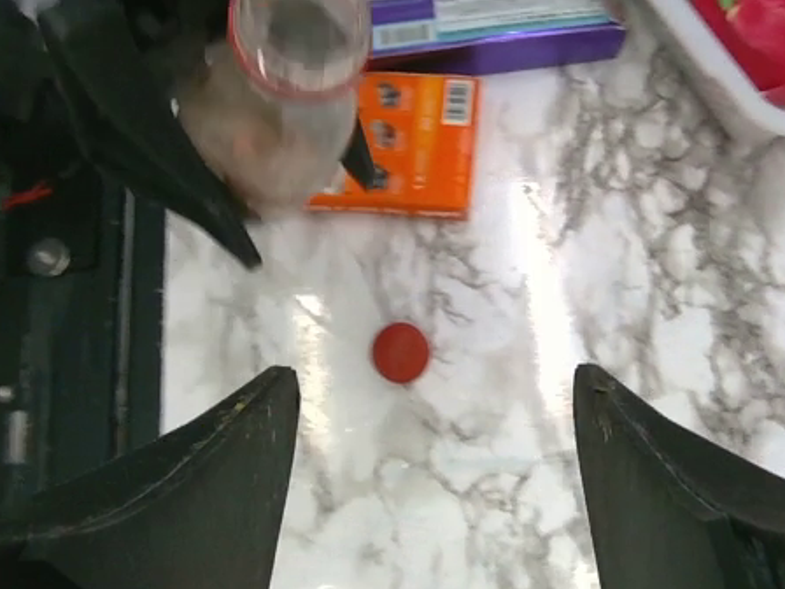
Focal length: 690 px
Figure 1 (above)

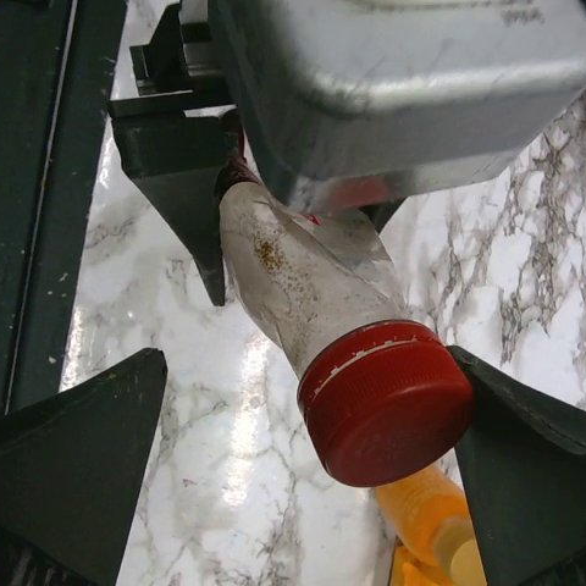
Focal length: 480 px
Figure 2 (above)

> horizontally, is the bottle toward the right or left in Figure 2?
right
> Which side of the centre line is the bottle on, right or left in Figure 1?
left
